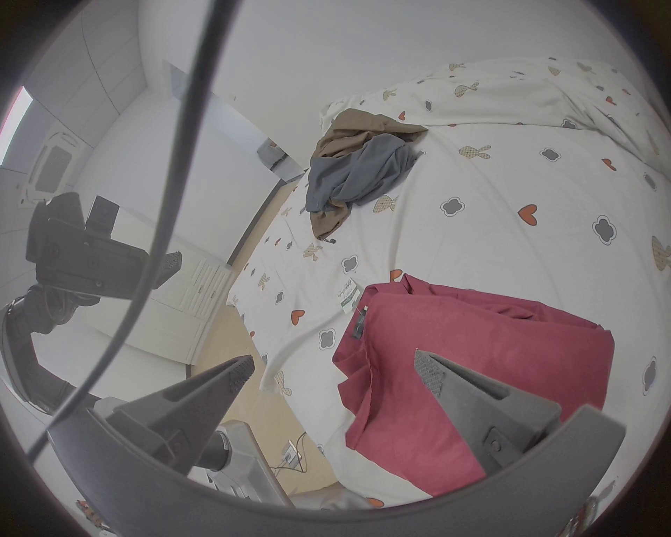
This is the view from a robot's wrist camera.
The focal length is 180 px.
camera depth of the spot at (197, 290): 210.7 centimeters
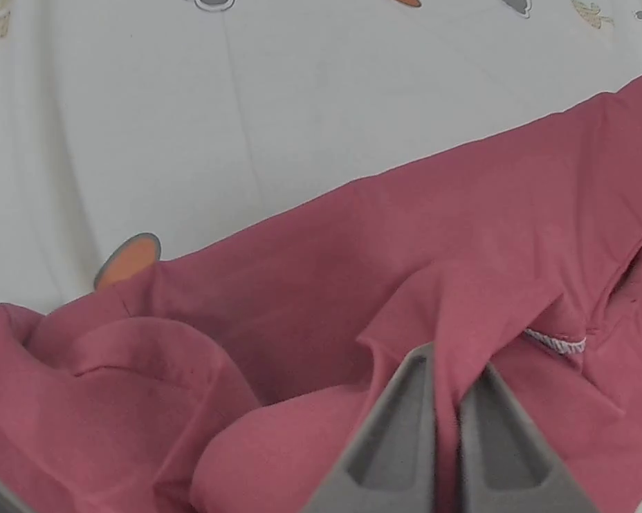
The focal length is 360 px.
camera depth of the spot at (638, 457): 14.4 centimeters
